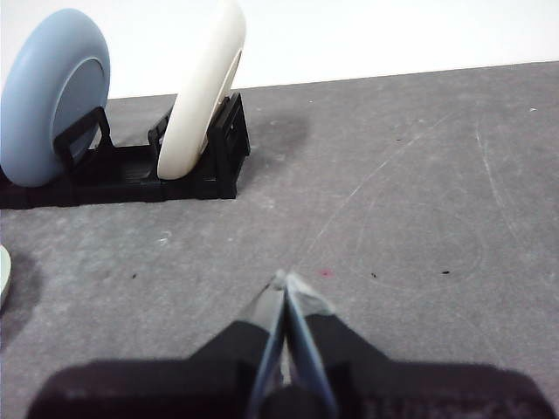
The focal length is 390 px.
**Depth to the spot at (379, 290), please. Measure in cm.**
approx. 28.8 centimetres

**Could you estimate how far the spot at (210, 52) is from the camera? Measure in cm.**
approx. 32.8 centimetres

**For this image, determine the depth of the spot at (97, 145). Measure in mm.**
approx. 525 millimetres

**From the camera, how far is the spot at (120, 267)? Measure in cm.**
approx. 34.2 centimetres

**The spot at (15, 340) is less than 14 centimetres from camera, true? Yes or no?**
no

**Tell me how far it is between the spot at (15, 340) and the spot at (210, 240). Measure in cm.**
approx. 16.1 centimetres

